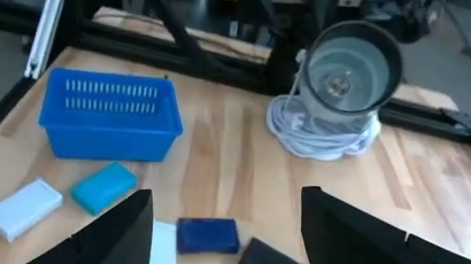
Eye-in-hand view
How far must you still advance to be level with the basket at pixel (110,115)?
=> It's 392 millimeters.
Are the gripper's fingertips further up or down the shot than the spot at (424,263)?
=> In the shot, the gripper's fingertips appear further up.
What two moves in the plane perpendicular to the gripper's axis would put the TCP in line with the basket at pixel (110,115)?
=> Go 132 millimeters left and 80 millimeters down.
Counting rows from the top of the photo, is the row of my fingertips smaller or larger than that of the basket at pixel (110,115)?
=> The row number is larger for the fingertips.
